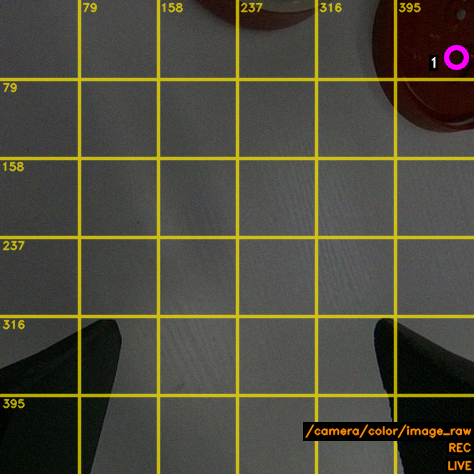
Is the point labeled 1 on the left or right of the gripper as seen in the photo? I'd say right.
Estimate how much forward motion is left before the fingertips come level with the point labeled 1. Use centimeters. Still 22.4 cm.
